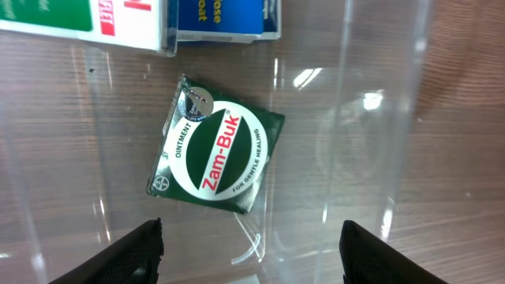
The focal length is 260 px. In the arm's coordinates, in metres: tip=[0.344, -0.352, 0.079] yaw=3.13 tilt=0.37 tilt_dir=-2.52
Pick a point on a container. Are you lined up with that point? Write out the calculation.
Container: pixel (87, 95)
Where the gripper would land: (224, 181)
Gap right in the image ≈ -0.072 m
Gap up in the image ≈ 0.046 m
Image right, in the arm's axes = (cos(yaw), sin(yaw)) = (cos(3.13), sin(3.13)) = (-1.000, 0.012)
Image up, in the arm's axes = (-sin(yaw), cos(yaw)) = (-0.012, -1.000)
Move = gap right × image right + gap up × image up = -0.072 × (-1.000, 0.012) + 0.046 × (-0.012, -1.000) = (0.071, -0.047) m
Target = tip + move = (0.344, -0.352) + (0.071, -0.047) = (0.415, -0.399) m
Length of the move = √(0.071² + (-0.047)²) = 0.085 m
Lined up (within 0.02 m)? 0.085 ≥ 0.02, so no
